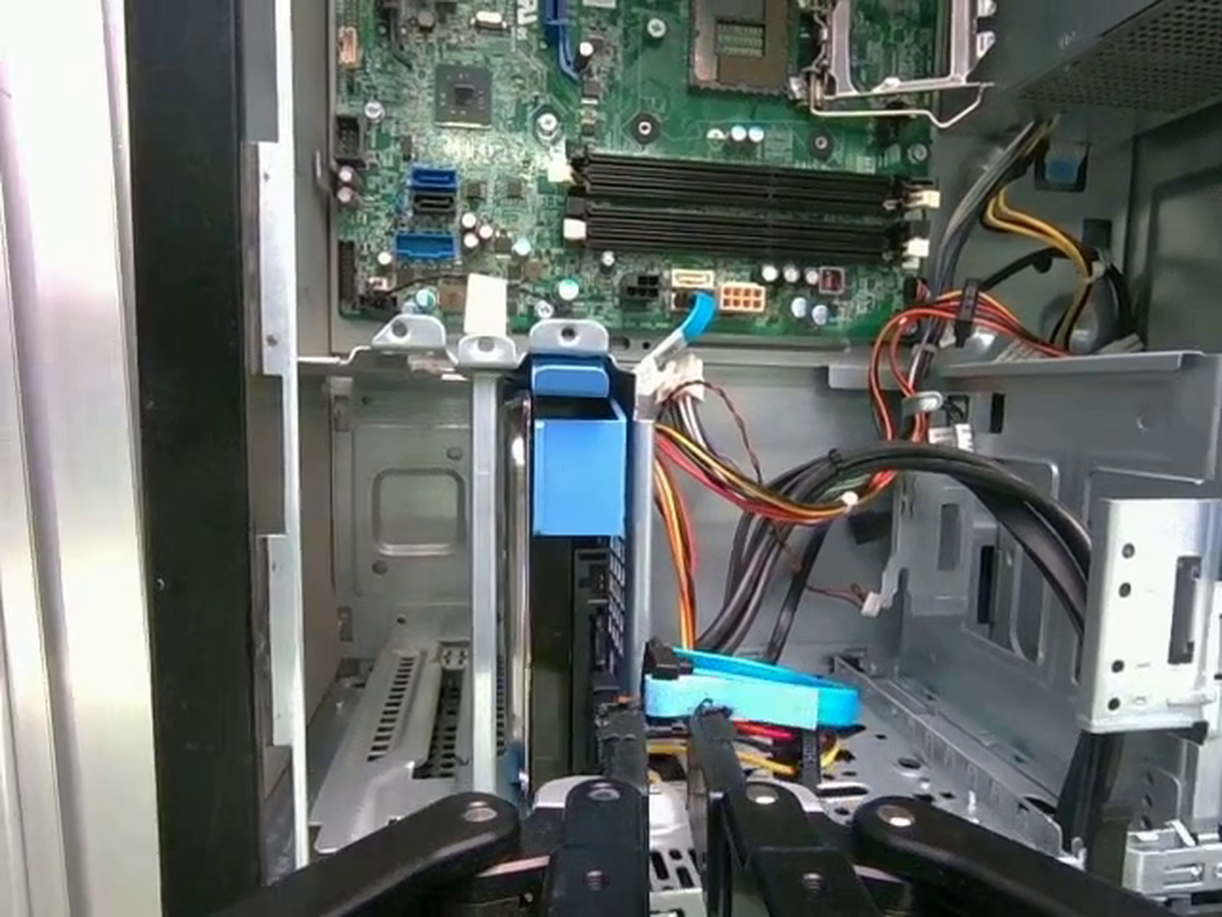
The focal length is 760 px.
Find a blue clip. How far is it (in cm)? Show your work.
Position in the image: (760, 692)
Endpoints: (646, 681), (858, 698)
Size in pixels = √((858 − 646)² + (698 − 681)²) = 213 px
Physical size ≈ 5.1 cm
Depth = focal length × physical size / size in pixels = 760 × 5.1 / 213 = 18.2 cm
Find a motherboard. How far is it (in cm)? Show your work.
Position in the image: (617, 157)
Endpoints: (333, 170), (925, 170)
Size in pixels = 925 − 333 = 592 px
Physical size ≈ 24.6 cm
Depth = focal length × physical size / size in pixels = 760 × 24.6 / 592 = 31.6 cm
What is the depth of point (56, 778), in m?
0.32
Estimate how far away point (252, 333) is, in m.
0.15
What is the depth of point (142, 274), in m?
0.14
